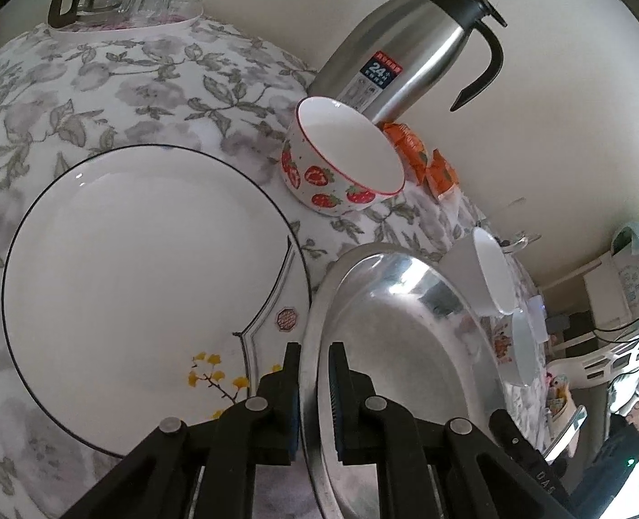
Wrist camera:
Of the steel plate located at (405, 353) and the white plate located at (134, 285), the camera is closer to the white plate.
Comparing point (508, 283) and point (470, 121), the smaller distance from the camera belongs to point (508, 283).
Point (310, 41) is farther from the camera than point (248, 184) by 194 millimeters.
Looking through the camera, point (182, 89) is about 217 millimeters away.
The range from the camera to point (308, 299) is 166 millimeters.
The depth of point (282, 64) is 341 millimeters.
